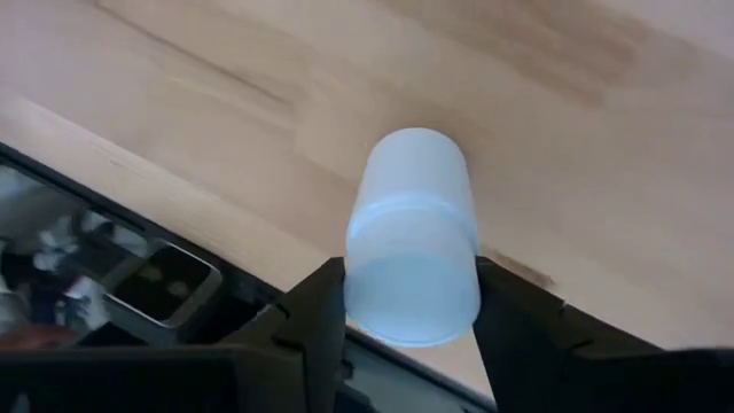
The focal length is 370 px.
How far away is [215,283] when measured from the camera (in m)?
0.205

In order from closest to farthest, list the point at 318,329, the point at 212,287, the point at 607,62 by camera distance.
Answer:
1. the point at 318,329
2. the point at 607,62
3. the point at 212,287

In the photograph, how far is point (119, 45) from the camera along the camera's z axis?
176 mm

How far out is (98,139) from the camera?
0.216m

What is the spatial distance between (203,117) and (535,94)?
149mm

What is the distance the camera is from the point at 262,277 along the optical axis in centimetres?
23.1

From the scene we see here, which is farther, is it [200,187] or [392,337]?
[200,187]

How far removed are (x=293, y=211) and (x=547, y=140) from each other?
0.405ft

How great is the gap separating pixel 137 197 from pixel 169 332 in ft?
0.315

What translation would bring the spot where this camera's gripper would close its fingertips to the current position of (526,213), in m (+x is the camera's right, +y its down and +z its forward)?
(0.054, -0.016, 0.042)

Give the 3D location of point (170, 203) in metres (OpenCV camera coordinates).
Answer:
(-0.121, -0.003, 0.224)

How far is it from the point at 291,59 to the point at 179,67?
0.061m

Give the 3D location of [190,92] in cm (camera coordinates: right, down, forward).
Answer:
(-8.5, -5.6, 17.6)

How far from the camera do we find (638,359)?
4.5 cm

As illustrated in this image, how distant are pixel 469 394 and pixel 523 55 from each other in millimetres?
192

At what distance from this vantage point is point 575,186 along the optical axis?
0.455ft

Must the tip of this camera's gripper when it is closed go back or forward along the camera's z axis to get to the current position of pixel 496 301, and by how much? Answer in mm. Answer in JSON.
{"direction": "back", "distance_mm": 27}

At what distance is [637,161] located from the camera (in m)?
0.127

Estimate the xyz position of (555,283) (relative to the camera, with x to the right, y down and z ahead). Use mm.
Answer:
(83, 34, 163)

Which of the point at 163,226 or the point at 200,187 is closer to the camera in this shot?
the point at 200,187

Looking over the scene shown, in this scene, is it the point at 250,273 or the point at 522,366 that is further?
the point at 250,273

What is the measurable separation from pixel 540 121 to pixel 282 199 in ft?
0.410

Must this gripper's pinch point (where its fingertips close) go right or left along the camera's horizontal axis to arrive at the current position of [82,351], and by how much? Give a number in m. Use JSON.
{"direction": "left", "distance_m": 0.038}

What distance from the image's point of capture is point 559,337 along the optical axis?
61mm

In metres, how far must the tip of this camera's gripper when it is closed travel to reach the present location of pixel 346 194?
0.075

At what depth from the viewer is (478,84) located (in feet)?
0.432

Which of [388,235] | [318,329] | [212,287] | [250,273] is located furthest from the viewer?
[250,273]
